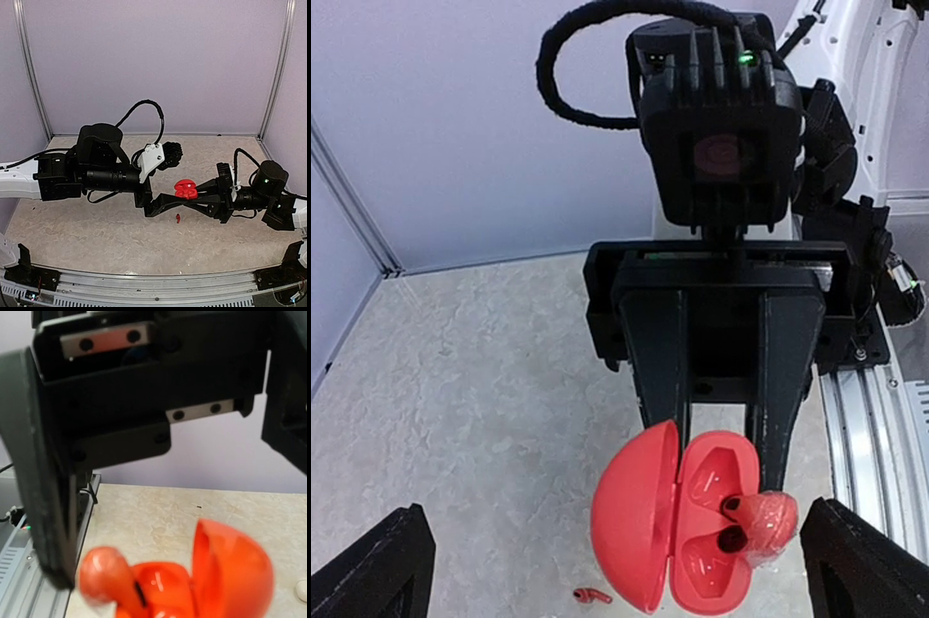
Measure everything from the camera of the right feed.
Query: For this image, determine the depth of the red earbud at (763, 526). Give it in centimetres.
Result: About 8.9 cm.
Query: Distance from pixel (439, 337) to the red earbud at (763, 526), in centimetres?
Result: About 59.8 cm.
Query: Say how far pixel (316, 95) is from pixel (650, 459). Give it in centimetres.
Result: About 80.1 cm.
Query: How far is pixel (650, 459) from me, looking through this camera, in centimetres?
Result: About 9.9 cm.
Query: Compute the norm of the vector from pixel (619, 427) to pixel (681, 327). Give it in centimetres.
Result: About 33.4 cm.
